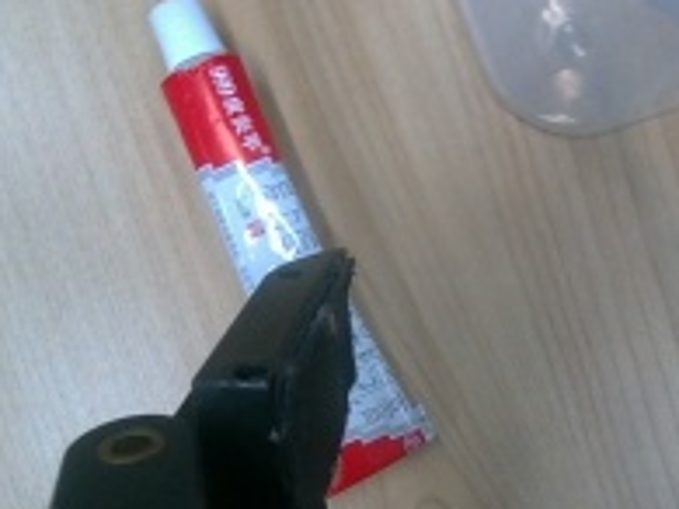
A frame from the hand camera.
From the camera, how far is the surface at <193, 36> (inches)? Approx. 7.5 inches
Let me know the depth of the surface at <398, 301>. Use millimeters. Approx. 204 millimeters
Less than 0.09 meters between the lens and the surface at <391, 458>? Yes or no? No
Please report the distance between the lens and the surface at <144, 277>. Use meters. Approx. 0.203 meters
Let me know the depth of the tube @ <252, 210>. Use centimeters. Approx. 18.7 centimeters
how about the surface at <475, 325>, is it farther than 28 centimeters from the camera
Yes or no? No
